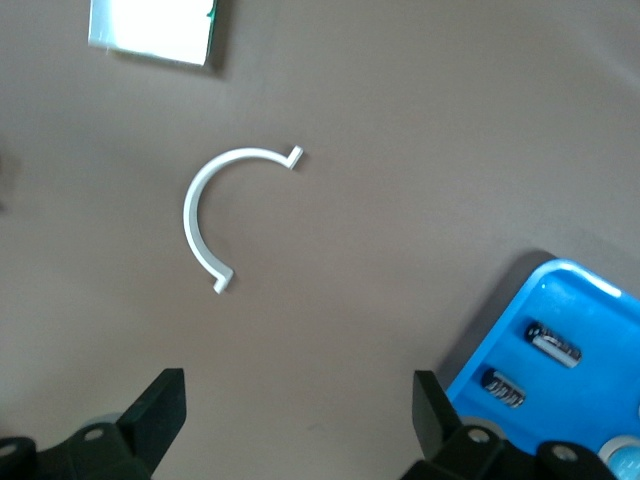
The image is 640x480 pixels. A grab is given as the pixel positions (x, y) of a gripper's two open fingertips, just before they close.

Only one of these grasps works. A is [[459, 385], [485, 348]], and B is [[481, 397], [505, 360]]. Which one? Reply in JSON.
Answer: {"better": "B", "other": "misses"}

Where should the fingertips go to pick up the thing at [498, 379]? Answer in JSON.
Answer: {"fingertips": [[488, 397], [511, 368]]}

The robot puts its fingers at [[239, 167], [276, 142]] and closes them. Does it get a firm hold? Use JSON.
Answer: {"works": false, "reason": "slips"}

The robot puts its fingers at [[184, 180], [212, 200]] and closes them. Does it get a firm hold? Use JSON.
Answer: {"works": true}

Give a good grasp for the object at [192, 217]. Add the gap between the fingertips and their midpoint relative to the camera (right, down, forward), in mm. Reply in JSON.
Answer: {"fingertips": [[189, 179], [211, 192]], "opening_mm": 31, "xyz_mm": [-148, -70, 469]}

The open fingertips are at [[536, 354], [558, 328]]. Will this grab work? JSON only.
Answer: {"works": true}

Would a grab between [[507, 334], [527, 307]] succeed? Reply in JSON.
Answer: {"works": false, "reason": "misses"}

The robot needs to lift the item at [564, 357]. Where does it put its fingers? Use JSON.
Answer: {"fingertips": [[534, 355], [561, 326]]}

